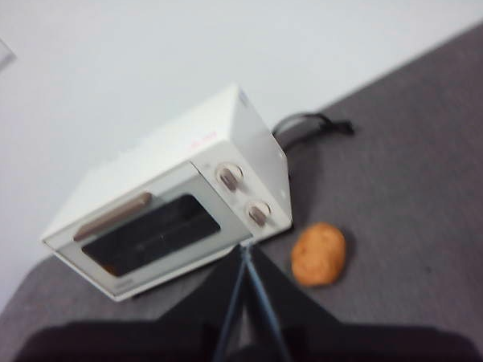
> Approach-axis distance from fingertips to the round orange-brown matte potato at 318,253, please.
25.9 centimeters
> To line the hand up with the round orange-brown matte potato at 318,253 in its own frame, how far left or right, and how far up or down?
Right: 8.4 centimeters, down: 16.5 centimeters
